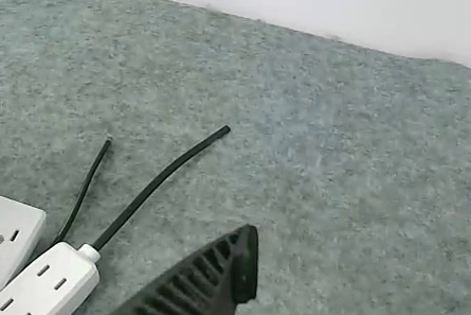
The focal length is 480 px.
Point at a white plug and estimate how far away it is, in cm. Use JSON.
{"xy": [51, 287], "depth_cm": 24.5}
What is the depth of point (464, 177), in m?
0.366
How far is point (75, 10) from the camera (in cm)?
44.0
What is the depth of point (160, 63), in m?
0.406
